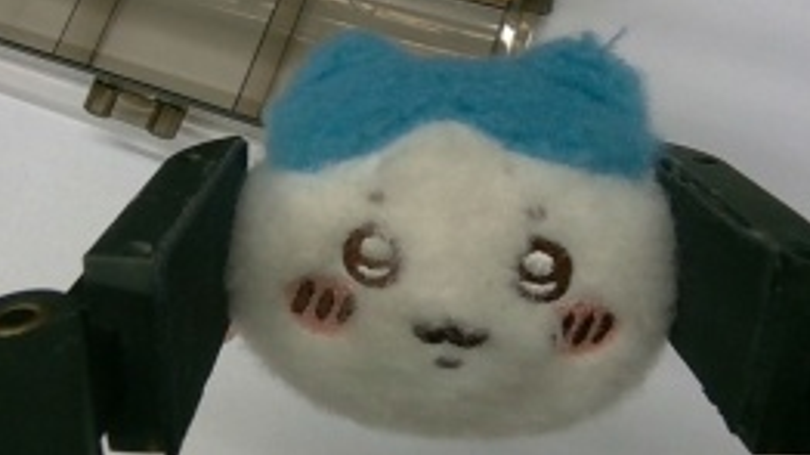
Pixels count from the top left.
**How wide is the plush toy near (x=452, y=261) from the gripper's point of view?**
About 4.8 centimetres.

**Estimate the true distance between the plush toy near (x=452, y=261) and the blue tuft near (x=554, y=100).**
About 2.0 centimetres.

